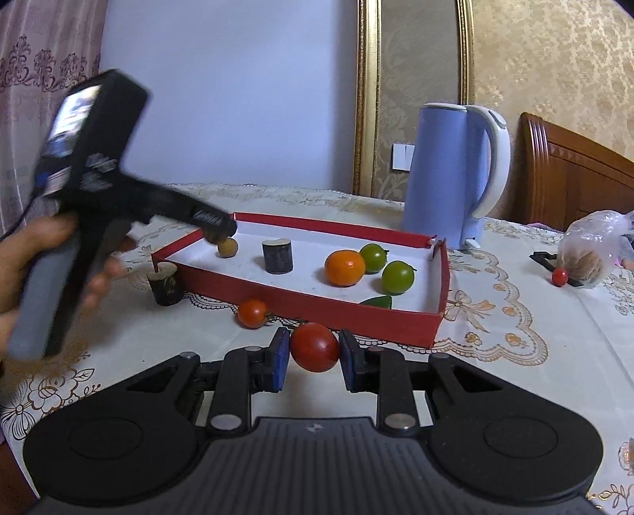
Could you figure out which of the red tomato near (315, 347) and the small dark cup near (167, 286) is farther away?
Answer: The small dark cup.
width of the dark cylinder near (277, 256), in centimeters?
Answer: 3.3 centimeters.
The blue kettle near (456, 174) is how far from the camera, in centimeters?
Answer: 39.4 centimeters.
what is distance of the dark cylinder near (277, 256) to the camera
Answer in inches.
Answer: 13.2 inches.
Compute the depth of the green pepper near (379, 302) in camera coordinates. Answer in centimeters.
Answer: 24.4 centimeters.
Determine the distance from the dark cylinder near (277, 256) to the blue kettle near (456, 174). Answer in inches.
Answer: 11.4 inches.
